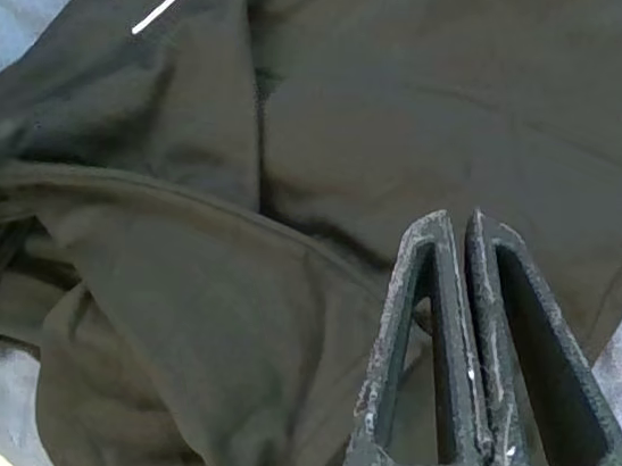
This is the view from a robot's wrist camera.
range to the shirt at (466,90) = 12 inches
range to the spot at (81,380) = 15 inches
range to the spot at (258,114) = 14 inches
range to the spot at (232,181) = 14 inches
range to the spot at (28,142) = 15 inches
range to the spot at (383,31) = 13 inches
